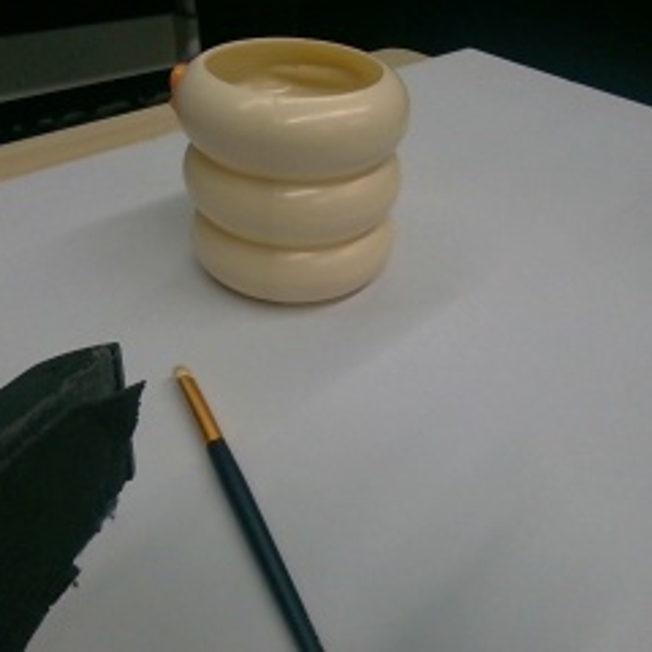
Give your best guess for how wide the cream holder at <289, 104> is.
To grasp the cream holder at <289, 104>, the gripper must open about 9.4 cm.
